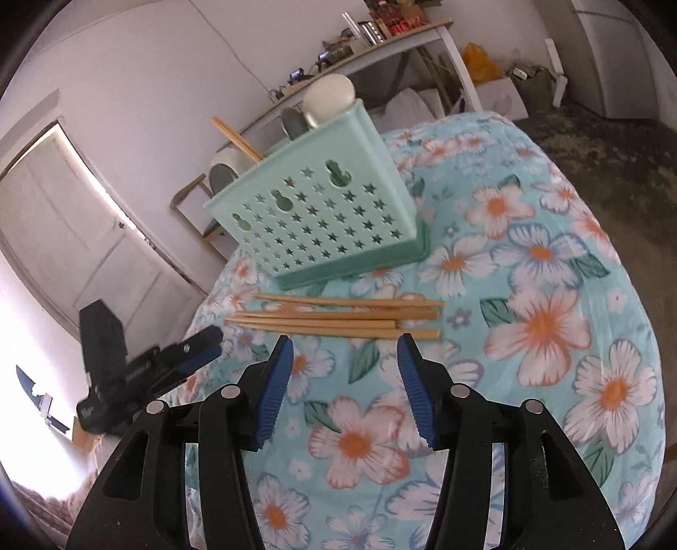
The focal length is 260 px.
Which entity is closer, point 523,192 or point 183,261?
point 523,192

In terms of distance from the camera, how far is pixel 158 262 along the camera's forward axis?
1.50 meters

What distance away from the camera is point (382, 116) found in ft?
3.93

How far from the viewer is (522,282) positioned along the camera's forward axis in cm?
14.8

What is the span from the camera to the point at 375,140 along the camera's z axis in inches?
6.85

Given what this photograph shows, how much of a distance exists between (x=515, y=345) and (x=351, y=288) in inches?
6.01

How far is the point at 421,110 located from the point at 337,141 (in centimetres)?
135.3

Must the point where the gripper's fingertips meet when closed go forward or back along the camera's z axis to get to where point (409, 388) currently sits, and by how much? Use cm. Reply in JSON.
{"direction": "back", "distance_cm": 3.4}

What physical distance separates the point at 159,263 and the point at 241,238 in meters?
1.73

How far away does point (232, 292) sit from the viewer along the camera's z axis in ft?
1.12

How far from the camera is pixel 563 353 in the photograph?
10.6cm

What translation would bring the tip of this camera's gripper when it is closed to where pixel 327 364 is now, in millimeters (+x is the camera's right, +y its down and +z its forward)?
(-16, 31, 67)

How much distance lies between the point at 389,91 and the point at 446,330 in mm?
1857

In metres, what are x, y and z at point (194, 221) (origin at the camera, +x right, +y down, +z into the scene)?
(-0.977, -0.367, 1.448)

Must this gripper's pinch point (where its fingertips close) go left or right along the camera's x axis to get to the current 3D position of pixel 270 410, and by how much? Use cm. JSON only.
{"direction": "left", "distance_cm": 2.8}

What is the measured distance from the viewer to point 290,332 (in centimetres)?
24.3

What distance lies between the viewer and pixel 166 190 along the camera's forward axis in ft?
4.29

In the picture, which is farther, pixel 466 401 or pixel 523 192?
pixel 523 192

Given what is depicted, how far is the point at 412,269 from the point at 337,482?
17.6 cm

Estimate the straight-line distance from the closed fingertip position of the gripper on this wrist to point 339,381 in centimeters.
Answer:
6.4

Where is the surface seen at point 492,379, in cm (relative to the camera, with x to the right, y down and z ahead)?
(8.4, 5.8, 12.4)

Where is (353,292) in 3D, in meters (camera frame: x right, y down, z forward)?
(0.007, 0.013, 0.239)

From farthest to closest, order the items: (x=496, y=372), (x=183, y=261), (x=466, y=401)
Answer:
(x=183, y=261) > (x=496, y=372) > (x=466, y=401)

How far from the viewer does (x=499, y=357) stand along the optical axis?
0.13m

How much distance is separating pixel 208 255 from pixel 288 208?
156.6 cm

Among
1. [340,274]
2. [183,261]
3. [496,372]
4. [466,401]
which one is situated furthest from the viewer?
[183,261]

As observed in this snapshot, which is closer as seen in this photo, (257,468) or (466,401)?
(466,401)
